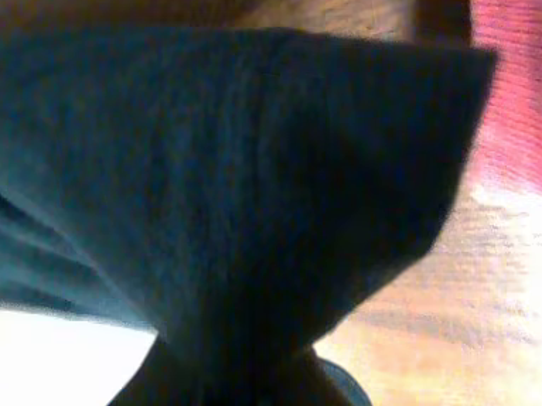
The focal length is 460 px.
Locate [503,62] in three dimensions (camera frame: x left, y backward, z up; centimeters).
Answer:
(-4.5, -9.2, 2.7)

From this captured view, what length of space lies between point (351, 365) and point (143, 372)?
0.122 m

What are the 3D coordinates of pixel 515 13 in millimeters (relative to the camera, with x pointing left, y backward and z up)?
(-44, -85, 34)

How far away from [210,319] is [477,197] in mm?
74

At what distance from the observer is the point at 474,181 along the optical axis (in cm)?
11.1

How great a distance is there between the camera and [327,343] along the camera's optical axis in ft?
0.547

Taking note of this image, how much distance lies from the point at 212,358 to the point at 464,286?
0.297ft

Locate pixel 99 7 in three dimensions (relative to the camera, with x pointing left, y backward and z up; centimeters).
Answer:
(4.5, -11.5, 5.1)

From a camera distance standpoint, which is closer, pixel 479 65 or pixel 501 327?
pixel 479 65

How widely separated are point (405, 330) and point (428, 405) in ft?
0.128

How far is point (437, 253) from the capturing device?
12.9 centimetres

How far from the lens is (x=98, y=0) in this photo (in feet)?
0.372

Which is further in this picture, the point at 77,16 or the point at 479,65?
the point at 77,16

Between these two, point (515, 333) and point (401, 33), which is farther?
point (515, 333)

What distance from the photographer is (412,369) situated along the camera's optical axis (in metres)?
0.161

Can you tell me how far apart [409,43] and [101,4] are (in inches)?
3.02

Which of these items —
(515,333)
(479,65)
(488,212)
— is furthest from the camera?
(515,333)

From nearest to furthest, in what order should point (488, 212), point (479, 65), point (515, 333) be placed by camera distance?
point (479, 65), point (488, 212), point (515, 333)

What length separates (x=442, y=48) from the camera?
0.096 m

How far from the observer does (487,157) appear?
0.343ft

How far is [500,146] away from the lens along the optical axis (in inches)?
4.03

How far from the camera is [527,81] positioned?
0.092m

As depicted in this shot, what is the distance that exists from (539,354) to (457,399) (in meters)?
0.036
